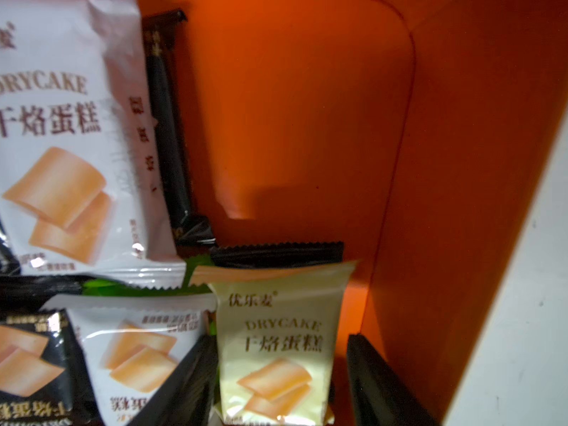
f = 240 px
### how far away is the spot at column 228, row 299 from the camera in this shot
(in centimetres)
7.9cm

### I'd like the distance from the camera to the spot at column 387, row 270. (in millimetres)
103mm

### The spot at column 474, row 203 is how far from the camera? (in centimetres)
6.1cm

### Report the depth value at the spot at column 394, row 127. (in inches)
3.7in

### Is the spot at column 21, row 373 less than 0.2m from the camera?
yes

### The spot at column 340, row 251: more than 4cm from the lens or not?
yes

